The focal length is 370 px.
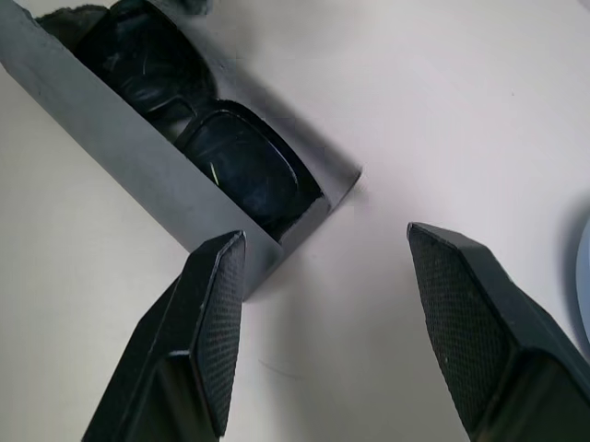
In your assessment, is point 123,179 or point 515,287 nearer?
point 515,287

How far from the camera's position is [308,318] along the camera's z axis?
0.148 meters

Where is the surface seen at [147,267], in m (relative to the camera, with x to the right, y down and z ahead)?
(-0.057, 0.019, 0.145)

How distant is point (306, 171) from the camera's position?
0.154 meters

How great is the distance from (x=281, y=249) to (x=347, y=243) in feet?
0.146

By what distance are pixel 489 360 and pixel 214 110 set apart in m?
0.135

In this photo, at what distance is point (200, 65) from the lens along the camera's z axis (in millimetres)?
174

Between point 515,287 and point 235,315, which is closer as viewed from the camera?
point 515,287

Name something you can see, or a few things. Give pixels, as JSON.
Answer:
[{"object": "glasses", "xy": [241, 165]}]

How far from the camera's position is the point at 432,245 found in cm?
8.6

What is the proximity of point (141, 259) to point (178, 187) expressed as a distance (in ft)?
0.121

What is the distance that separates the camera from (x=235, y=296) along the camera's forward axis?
86mm

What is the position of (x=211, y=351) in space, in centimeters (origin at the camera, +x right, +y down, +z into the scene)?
(-1.4, 2.4, 6.6)

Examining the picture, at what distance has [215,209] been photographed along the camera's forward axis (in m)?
0.132

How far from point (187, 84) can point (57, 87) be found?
0.052 metres

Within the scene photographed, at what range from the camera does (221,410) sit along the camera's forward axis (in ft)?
0.234

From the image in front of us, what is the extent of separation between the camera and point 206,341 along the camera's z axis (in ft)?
0.207

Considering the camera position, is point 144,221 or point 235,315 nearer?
point 235,315
